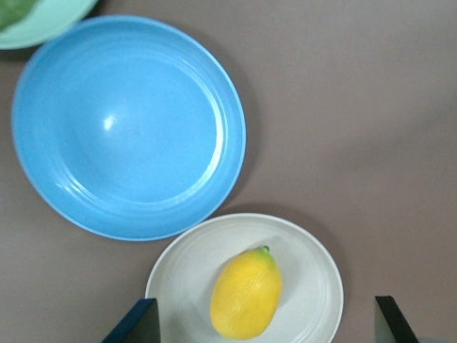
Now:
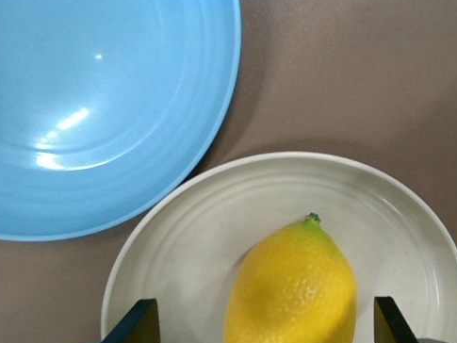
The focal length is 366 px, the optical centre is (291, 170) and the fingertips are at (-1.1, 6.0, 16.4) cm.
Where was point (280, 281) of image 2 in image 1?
[243, 279]
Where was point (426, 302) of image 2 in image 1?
[322, 301]
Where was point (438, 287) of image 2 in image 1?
[329, 294]
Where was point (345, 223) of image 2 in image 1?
[284, 251]
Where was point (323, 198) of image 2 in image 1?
[274, 237]
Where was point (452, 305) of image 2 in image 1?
[335, 305]
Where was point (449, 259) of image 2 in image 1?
[336, 280]
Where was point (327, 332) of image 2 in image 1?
[262, 306]
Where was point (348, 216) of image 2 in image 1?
[286, 248]
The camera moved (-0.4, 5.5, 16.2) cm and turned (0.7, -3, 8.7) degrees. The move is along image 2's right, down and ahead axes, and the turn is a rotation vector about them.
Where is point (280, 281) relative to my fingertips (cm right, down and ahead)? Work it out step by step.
Match in image 1: (243, 279)
Lens distortion: small
With the camera's turn undone = (243, 279) rotated by (-0.7, 3, -8.7) degrees = (279, 288)
Parallax in y = 288 − 281 = 7 px, too small to triangulate
Estimated depth ≈ 15.7 cm
Right of the camera = (x − centre x) × depth ÷ focal length = (280 − 291) × 15.7 ÷ 366 = -0.5 cm
Down from the camera = (y − centre y) × depth ÷ focal length = (281 − 170) × 15.7 ÷ 366 = 4.8 cm
From the fingertips = (right, down, depth) − fingertips = (-0.5, 4.8, 15.7) − (-1.1, 6.0, 16.4) = (0.6, -1.2, -0.7) cm
Would closing now pinch that exact spot? maybe
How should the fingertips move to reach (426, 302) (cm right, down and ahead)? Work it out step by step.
Match in image 1: (322, 301)
Lens distortion: small
With the camera's turn undone = (322, 301) rotated by (-0.7, 3, -8.7) degrees = (362, 299)
Parallax in x = 362 − 426 = -64 px
Pixels from centre = 362 − 291 = 71 px
Depth = (focal length × move right − pixels from centre × move ahead) ÷ parallax = (366 × (-0.4) − 71 × 16.2) ÷ (-64) = (-146.4 − 1150.2) ÷ (-64) = -1296.6 ÷ (-64) = 20.3 cm
Right of the camera = (x − centre x) × depth ÷ focal length = (426 − 291) × 20.3 ÷ 366 = 7.5 cm
Down from the camera = (y − centre y) × depth ÷ focal length = (302 − 170) × 20.3 ÷ 366 = 7.3 cm
From the fingertips = (right, down, depth) − fingertips = (7.5, 7.3, 20.3) − (-1.1, 6.0, 16.4) = (8.6, 1.3, 3.9) cm
Would closing now pinch that exact spot? no
